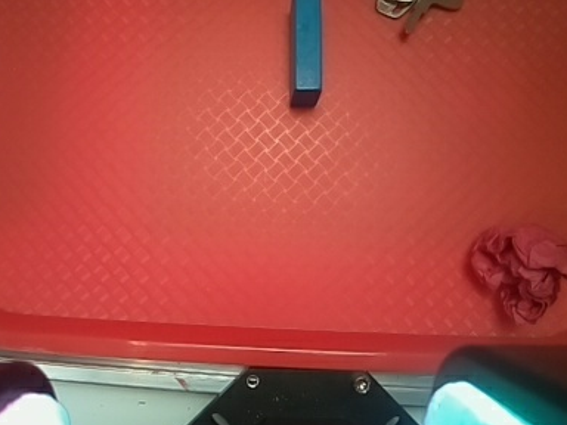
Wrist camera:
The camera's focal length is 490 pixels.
In camera coordinates, the orange tray at (x=124, y=225) has a depth of 0.27 m.
As far as I can tell, the crumpled red rag at (x=526, y=270) is 0.27 m from the camera.
The estimated depth of the blue rectangular block at (x=307, y=45) from the camera is 0.26 m.
As far as I can tell, the spot at pixel (x=273, y=357) is 0.26 m from the camera.
Checking the spot at pixel (x=220, y=421) against the spot at pixel (x=517, y=211), the one with less depth is the spot at pixel (x=220, y=421).
The spot at pixel (x=507, y=50) and the orange tray at (x=124, y=225) are 0.25 m apart.
